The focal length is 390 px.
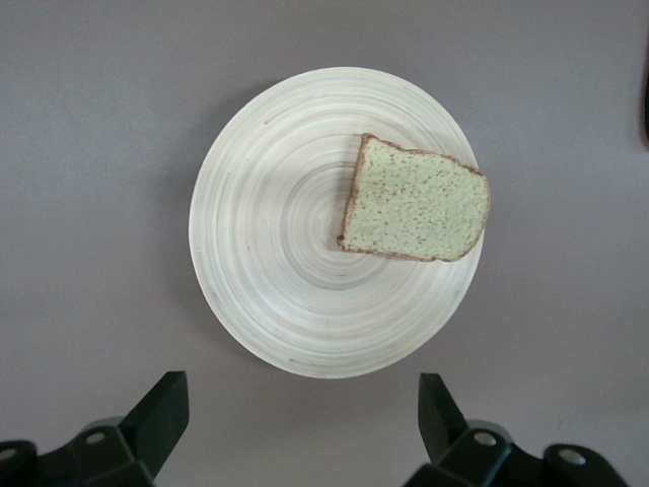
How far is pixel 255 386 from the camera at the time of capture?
428mm

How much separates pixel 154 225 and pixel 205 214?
60mm

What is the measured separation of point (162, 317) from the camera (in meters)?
0.38

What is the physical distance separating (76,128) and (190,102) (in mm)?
96

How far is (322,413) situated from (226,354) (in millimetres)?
138

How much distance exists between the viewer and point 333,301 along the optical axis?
1.376 ft

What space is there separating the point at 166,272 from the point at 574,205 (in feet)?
1.65

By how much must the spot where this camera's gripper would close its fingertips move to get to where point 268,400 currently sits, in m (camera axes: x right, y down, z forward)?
(-0.056, 0.107, 0.271)

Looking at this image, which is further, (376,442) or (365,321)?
(376,442)

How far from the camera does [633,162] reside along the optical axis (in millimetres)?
527

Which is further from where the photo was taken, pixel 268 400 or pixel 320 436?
pixel 320 436

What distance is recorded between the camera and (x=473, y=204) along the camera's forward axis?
0.40 metres

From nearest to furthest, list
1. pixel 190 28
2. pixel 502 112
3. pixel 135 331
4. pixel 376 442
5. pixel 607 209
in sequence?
pixel 190 28
pixel 135 331
pixel 502 112
pixel 376 442
pixel 607 209

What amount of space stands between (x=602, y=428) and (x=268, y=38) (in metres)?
0.73

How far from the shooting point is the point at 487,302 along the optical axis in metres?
0.50

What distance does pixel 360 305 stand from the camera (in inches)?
16.84

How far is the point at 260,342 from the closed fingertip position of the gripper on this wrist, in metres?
0.22

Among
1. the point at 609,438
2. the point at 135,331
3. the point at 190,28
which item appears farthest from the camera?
the point at 609,438

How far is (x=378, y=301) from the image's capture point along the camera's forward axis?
0.43m

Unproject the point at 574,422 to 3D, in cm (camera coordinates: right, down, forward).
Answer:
(37.5, 26.6, 59.2)

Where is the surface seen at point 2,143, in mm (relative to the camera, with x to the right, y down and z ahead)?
(-264, -85, 317)

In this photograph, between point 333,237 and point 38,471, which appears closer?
point 38,471

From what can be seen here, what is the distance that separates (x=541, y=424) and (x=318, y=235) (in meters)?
0.45

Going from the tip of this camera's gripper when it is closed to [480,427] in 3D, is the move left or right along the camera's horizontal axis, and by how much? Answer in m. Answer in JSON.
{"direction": "right", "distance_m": 0.054}

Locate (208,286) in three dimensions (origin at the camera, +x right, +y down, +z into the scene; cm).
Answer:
(-10.7, 3.5, 35.1)

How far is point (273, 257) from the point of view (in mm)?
391

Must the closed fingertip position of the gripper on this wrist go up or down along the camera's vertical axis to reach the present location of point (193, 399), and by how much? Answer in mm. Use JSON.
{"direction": "down", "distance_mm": 96}
